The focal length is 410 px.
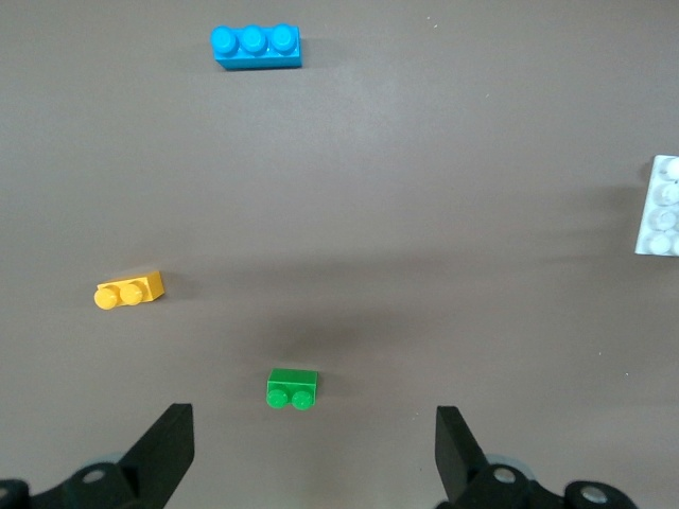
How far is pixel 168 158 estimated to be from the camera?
1.654 ft

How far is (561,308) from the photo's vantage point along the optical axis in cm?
55.5

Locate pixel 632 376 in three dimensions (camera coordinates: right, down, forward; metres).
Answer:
(0.413, 0.168, 0.579)

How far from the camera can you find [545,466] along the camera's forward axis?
607 millimetres

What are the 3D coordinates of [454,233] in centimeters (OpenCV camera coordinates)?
(14.5, -3.3, 53.2)

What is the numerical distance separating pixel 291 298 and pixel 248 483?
0.960ft

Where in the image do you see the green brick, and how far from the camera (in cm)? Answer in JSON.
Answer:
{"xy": [292, 389], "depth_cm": 52.8}

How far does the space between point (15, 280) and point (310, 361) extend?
1.310ft

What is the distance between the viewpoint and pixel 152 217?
51.9 cm

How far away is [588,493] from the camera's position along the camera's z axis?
0.097 m

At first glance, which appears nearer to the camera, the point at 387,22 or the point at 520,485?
the point at 520,485

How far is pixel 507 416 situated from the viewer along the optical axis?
1.929ft

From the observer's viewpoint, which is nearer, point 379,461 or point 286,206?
point 286,206

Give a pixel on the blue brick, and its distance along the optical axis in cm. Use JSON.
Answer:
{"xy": [255, 46], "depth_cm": 43.7}

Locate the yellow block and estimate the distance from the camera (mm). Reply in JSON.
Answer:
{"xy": [131, 292], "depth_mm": 485}

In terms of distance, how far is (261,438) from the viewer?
1.924 feet

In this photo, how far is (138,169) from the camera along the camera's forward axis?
0.506 metres

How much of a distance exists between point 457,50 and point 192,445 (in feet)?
1.610

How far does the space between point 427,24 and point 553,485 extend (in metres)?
0.667

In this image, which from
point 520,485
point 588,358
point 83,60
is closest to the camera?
point 520,485
